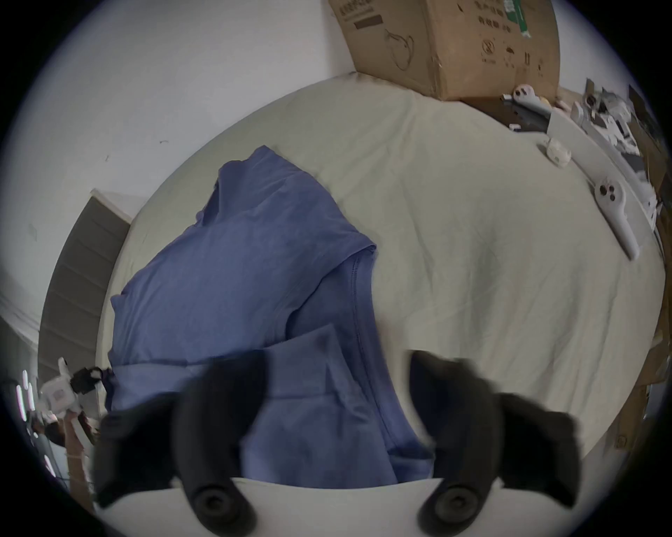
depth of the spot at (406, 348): 13.4 cm
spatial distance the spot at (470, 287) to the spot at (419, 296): 4.4 cm
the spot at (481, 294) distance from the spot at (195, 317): 30.9 cm
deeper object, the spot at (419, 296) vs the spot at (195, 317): The spot at (195, 317)
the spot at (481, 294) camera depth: 13.0 cm
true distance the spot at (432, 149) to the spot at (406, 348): 24.1 cm
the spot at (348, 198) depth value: 21.3 cm
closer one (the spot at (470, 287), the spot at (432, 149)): The spot at (470, 287)
